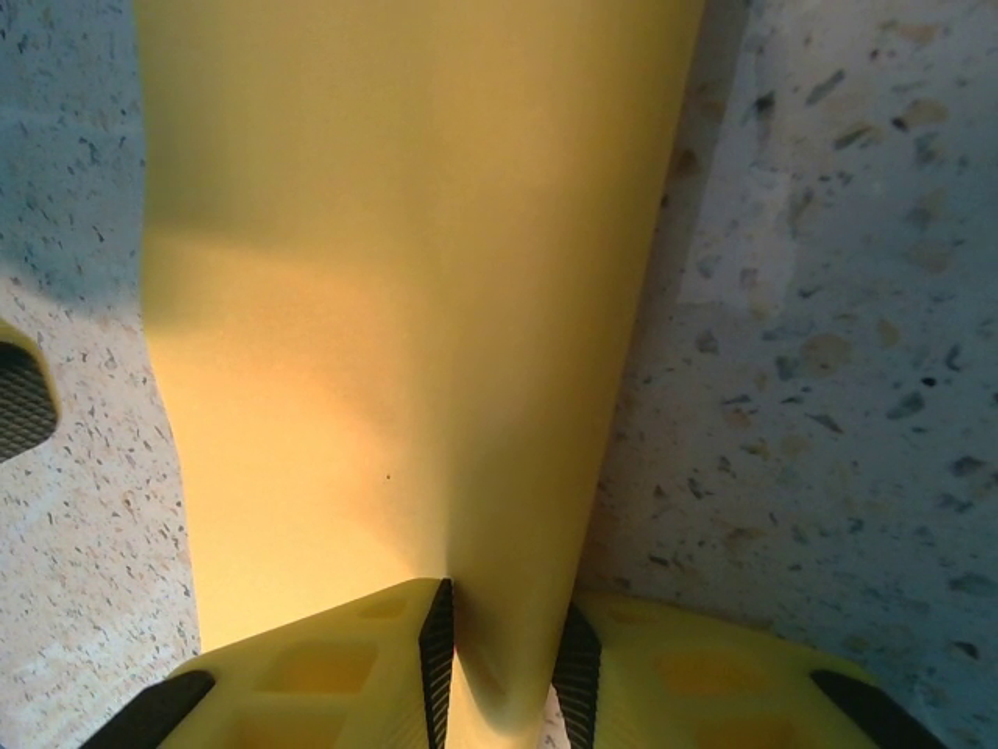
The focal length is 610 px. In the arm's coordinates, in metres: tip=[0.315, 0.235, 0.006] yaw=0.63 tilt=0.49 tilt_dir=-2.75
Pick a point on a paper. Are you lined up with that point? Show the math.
Paper: pixel (406, 281)
Going straight down, the gripper lands at: (510, 607)
Error right in the picture ≈ -0.015 m
Error up in the picture ≈ 0.049 m
Picture right, in the arm's axes = (cos(yaw), sin(yaw)) = (cos(0.63), sin(0.63)) = (0.808, 0.589)
Picture up, in the arm's axes = (-sin(yaw), cos(yaw)) = (-0.589, 0.808)
Move = error right × picture right + error up × picture up = -0.015 × (0.808, 0.589) + 0.049 × (-0.589, 0.808) = (-0.041, 0.031) m
New position = tip + move = (0.315, 0.235) + (-0.041, 0.031) = (0.274, 0.266) m
Length of the move = √((-0.041)² + 0.031²) = 0.051 m
Lined up (within 0.02 m)? 0.051 ≥ 0.02, so no
